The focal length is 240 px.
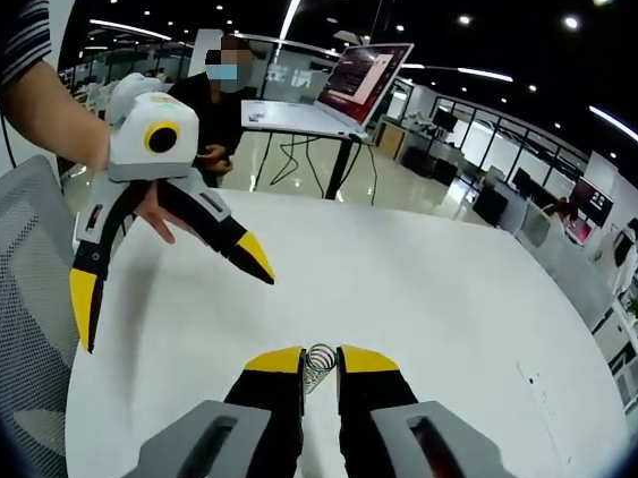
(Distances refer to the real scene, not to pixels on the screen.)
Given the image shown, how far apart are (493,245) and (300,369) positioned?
77.7 centimetres

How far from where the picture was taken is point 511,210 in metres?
3.258

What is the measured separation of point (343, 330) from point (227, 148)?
0.985 meters

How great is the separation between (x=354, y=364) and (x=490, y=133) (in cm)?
603.0

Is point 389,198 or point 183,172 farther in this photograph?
point 389,198

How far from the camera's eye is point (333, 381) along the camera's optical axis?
0.201m

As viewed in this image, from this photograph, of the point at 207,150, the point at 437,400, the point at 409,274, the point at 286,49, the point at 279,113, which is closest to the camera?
the point at 437,400

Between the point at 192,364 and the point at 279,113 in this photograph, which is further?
the point at 279,113

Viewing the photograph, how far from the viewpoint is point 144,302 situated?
0.207m

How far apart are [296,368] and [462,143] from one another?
6.164 meters

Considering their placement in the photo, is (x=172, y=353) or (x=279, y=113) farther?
(x=279, y=113)

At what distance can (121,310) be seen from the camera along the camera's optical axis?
187 mm

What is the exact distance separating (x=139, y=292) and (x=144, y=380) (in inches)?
4.28

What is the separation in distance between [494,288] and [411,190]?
3.437 metres

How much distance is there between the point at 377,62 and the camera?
0.453 m

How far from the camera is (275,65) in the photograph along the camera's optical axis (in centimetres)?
408.1

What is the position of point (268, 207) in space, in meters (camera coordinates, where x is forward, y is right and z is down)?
(0.437, -0.094, -0.058)

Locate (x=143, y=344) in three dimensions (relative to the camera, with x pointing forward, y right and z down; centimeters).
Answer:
(17.0, -17.0, 10.2)

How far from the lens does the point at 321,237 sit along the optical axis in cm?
40.2

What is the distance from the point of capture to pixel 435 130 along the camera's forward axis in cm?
430.5

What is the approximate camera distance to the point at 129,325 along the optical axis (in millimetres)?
179

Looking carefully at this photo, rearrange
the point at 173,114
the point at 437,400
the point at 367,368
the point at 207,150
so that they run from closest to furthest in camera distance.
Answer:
the point at 367,368
the point at 173,114
the point at 437,400
the point at 207,150

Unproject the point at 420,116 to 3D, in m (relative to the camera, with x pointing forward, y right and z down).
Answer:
(4.577, 2.310, -2.788)
